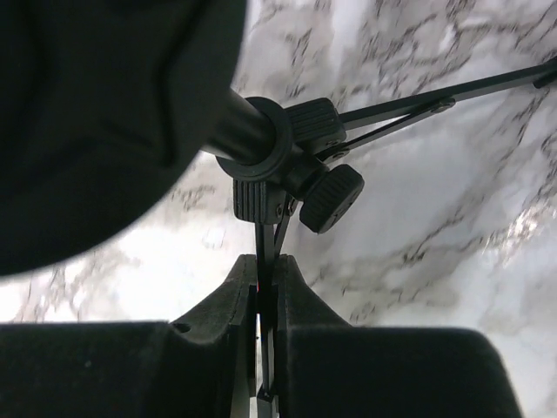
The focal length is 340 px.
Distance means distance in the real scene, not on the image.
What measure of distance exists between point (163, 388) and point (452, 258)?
0.470 feet

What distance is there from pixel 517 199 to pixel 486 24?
7.1cm

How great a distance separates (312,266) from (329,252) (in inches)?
0.44

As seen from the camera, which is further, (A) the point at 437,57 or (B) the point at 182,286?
(B) the point at 182,286

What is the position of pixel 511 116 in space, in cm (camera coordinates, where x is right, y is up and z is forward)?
(9.2, 3.8, 13.5)

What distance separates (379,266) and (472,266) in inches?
1.54

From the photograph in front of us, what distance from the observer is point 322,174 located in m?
0.098

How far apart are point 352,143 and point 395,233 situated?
46 mm

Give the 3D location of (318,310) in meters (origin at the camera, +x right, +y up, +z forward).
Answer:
(0.009, -0.023, 0.080)

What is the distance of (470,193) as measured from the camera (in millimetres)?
143

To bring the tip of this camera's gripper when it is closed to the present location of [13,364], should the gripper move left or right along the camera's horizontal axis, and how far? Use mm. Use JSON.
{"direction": "left", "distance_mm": 19}

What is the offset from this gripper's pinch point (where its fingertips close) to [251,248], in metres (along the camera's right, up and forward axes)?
(-0.009, 0.000, 0.028)

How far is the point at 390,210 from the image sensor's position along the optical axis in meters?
0.154

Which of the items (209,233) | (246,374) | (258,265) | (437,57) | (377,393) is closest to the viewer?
(377,393)

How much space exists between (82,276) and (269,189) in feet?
0.574

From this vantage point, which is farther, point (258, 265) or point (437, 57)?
point (437, 57)

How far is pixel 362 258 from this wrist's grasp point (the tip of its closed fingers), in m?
0.046

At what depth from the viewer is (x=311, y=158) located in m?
0.101

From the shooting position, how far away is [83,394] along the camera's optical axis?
0.097ft

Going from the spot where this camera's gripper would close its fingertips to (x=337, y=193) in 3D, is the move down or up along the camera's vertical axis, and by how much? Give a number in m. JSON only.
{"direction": "up", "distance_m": 0.024}

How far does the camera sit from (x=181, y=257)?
0.191 metres

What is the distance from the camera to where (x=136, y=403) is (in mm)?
30

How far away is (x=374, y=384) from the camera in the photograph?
0.098 ft

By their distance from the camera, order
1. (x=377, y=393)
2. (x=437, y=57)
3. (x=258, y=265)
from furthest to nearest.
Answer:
(x=437, y=57) → (x=258, y=265) → (x=377, y=393)

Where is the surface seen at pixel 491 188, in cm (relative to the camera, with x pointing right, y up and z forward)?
(8.7, 0.9, 14.0)

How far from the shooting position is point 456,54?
138 millimetres

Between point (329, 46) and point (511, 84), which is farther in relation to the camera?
point (329, 46)
